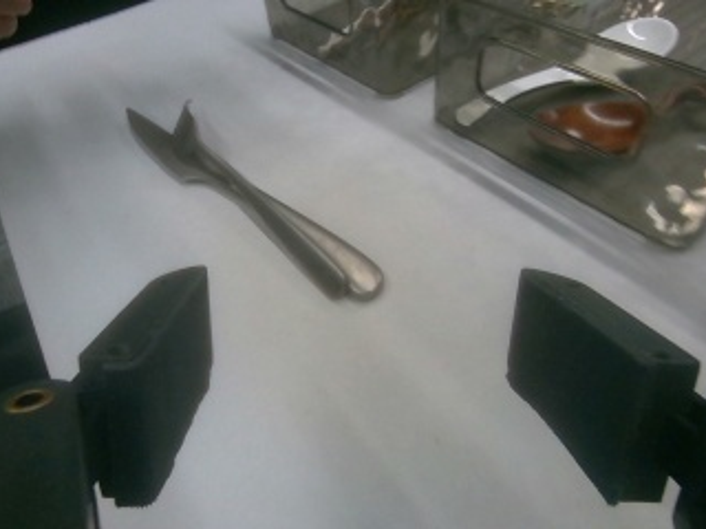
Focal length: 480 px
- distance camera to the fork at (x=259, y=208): 10.0 in
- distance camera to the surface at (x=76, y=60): 15.2 in
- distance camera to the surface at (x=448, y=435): 6.8 in
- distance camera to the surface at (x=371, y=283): 8.5 in
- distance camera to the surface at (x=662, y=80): 7.1 in
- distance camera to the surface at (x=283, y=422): 7.1 in
